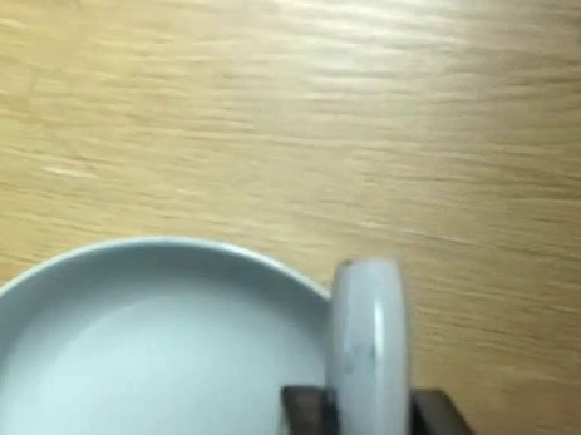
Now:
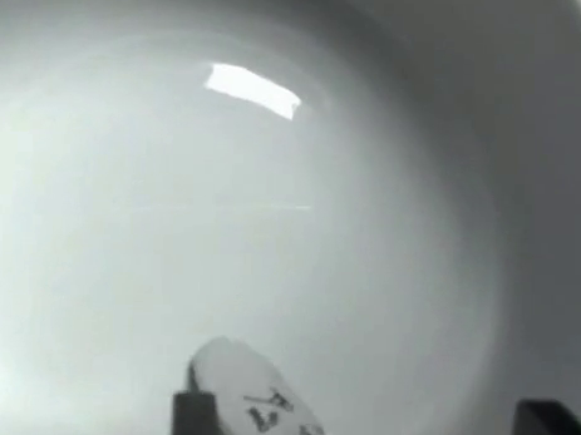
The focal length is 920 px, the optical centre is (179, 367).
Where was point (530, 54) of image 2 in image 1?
hidden
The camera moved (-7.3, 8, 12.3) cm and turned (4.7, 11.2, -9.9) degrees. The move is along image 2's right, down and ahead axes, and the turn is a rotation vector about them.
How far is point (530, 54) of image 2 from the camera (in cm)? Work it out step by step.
In image 1: hidden, so can't triangulate
Estimated depth ~ 18.3 cm
